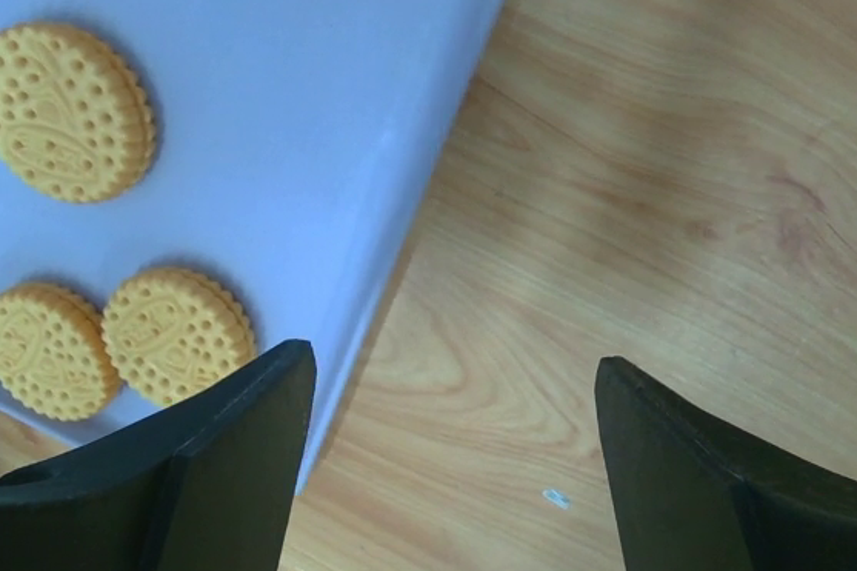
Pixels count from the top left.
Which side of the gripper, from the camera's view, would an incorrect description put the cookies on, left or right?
Right.

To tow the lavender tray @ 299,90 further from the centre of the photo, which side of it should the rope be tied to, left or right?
Left.

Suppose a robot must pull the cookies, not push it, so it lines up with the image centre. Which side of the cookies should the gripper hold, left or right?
Right.

